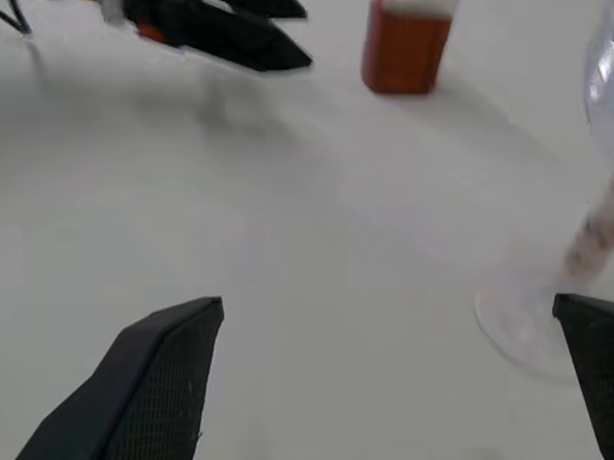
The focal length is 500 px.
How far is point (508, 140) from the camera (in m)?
0.35
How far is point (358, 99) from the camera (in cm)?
36.5
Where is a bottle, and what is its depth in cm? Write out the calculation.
Pixel: (415, 1)
Edges: (370, 19), (449, 31)
Size in the image = sqrt((449 - 370)^2 + (31 - 19)^2) = 80 px
Physical size: about 6.0 cm
Distance from the camera = focal length * physical size / size in the image = 500 * 6.0 / 80 = 37.5 cm
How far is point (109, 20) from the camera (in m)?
0.29
